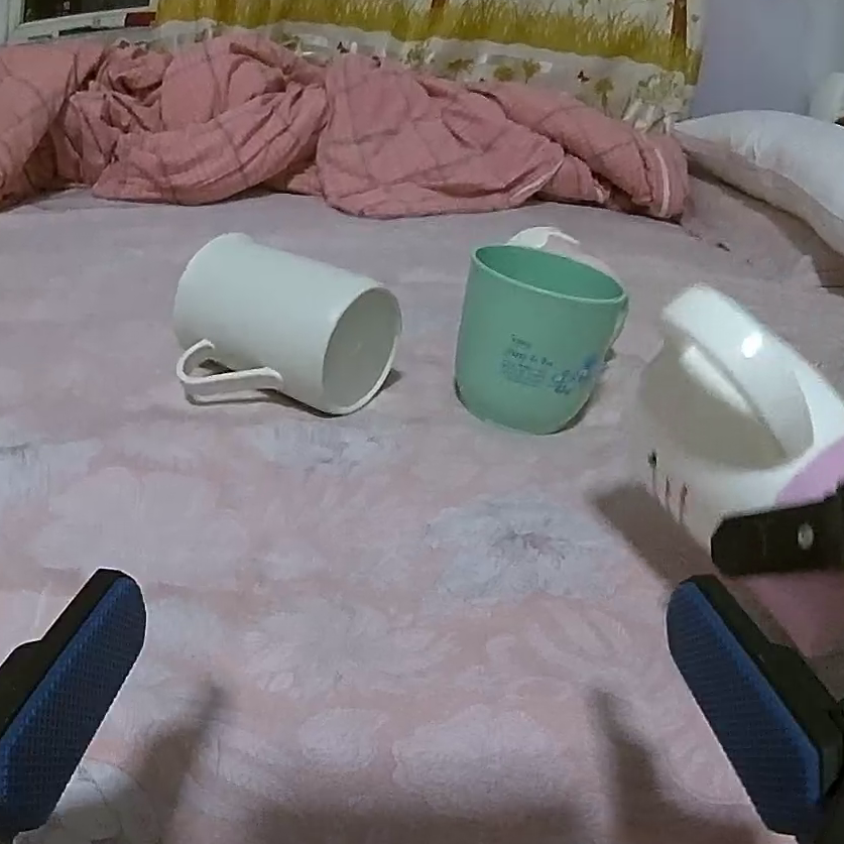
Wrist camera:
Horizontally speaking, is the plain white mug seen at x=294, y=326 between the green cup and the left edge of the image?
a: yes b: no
a: yes
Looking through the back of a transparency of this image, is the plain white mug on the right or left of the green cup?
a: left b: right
b: right
